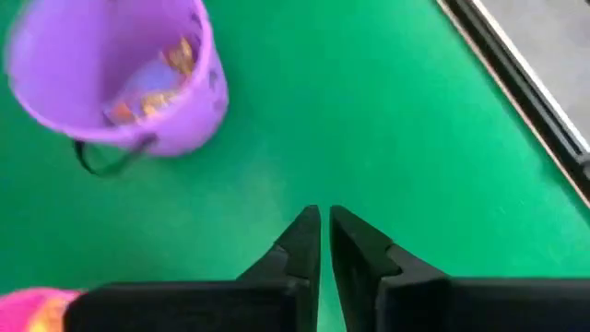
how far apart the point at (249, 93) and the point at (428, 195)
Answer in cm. About 26.1cm.
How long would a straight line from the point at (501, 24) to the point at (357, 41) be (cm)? Estimated: 138.2cm.
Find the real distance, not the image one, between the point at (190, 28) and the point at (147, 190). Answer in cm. About 20.1cm.
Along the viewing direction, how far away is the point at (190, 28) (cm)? Its depth is about 33.1cm.
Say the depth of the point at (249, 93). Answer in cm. 39.7cm, roughly.
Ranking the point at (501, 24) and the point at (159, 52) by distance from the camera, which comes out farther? The point at (501, 24) is further.
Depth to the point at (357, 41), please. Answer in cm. I'd say 40.8cm.
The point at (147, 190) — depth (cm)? Its depth is about 37.3cm.
